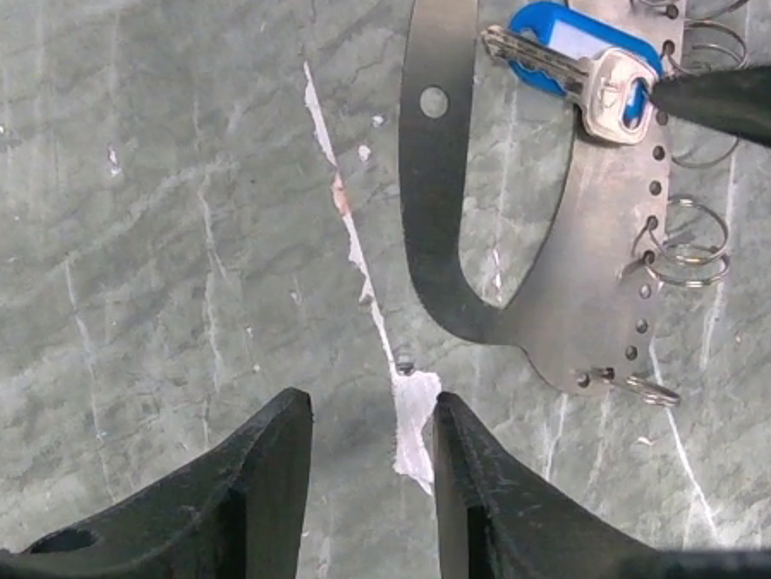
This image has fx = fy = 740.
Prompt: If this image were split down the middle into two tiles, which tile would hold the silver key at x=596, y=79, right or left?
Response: Right

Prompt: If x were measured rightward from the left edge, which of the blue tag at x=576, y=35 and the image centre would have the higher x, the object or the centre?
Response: The object

